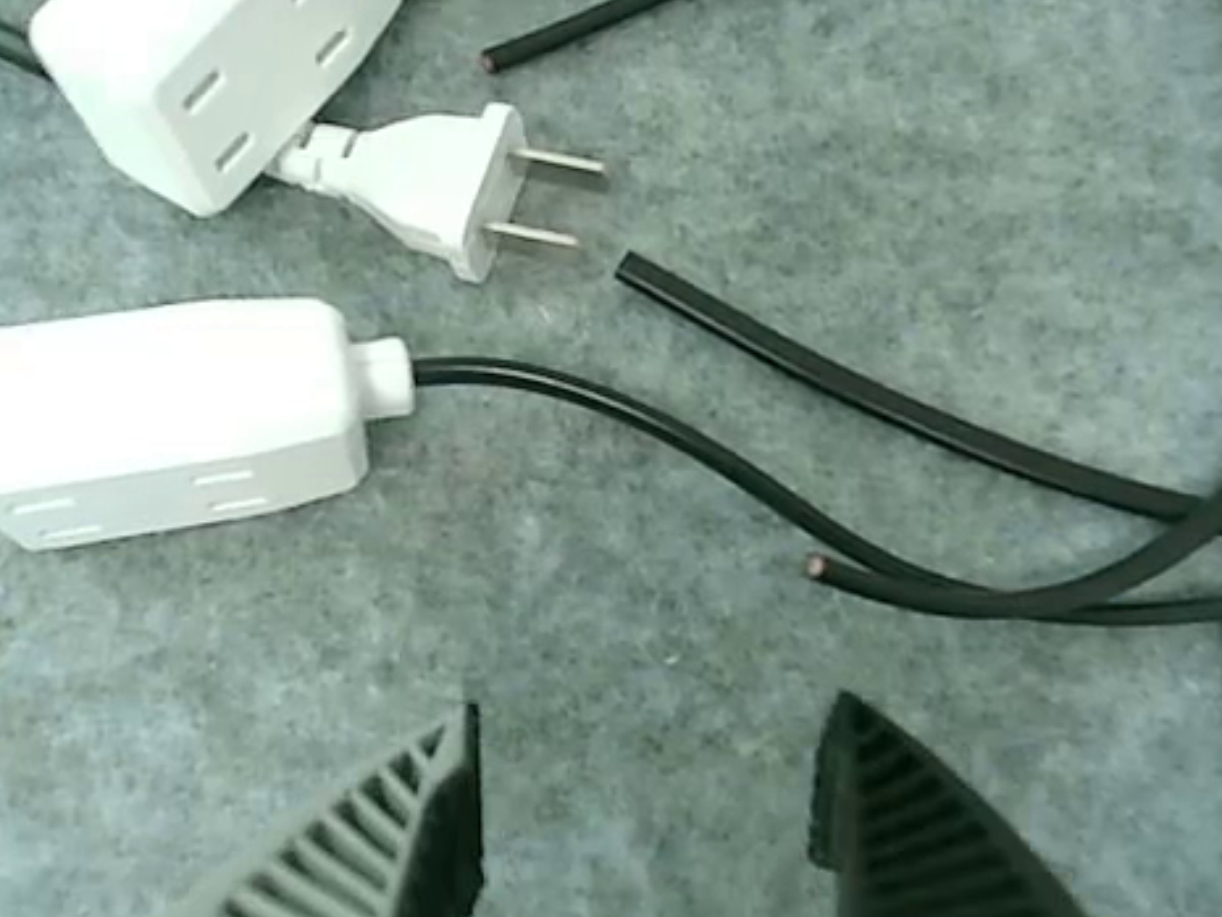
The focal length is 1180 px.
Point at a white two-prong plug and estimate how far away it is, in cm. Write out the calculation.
Location: (437, 179)
Edges: (404, 242), (472, 117)
Apparent span = sqrt((472 - 404)^2 + (242 - 117)^2) = 142 px
Real span: about 2.1 cm
Distance from the camera = focal length * real span / apparent span = 1180 * 2.1 / 142 = 17.5 cm
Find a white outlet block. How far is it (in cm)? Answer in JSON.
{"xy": [216, 24], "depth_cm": 15.8}
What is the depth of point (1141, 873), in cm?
16.2
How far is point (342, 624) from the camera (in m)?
0.168
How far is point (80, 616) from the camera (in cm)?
16.7
